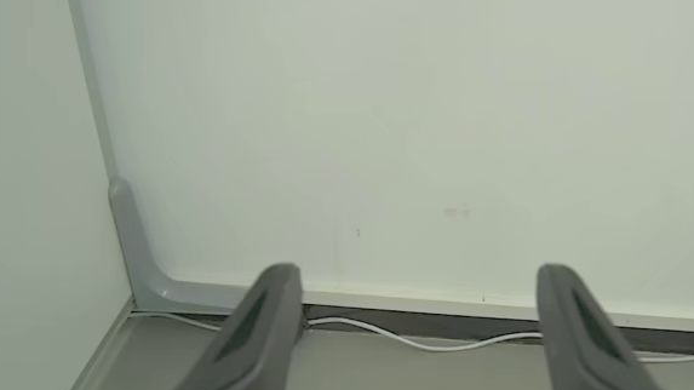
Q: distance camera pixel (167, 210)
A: 0.705 metres, roughly.
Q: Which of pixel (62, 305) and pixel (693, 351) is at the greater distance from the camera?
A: Pixel (693, 351) is the farther one.
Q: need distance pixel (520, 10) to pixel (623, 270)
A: ~0.343 metres
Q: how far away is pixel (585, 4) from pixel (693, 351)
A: I'd say 0.481 metres.
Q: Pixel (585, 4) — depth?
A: It's 0.559 metres away.
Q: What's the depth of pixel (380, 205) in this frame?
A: Somewhere near 0.682 metres.
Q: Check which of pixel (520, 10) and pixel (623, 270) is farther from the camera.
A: Pixel (623, 270) is farther.
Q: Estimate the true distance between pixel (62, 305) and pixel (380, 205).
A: Around 0.341 metres.
